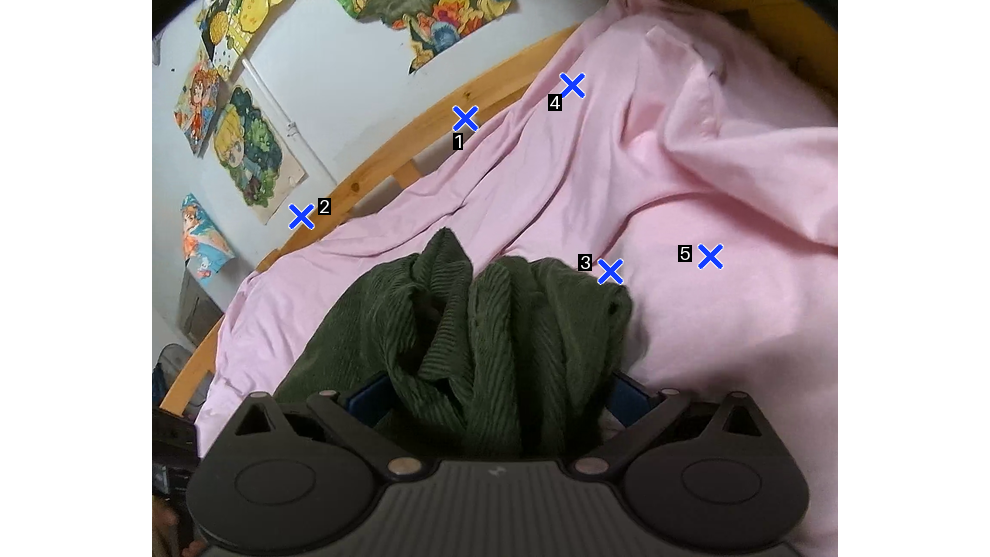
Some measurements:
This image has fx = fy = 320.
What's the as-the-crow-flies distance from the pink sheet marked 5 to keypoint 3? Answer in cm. 6.3 cm
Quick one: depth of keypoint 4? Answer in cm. 29.2 cm
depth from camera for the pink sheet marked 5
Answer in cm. 13.6 cm
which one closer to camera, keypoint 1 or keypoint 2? keypoint 1
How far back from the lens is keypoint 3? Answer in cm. 18.5 cm
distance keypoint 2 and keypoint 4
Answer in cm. 73.7 cm
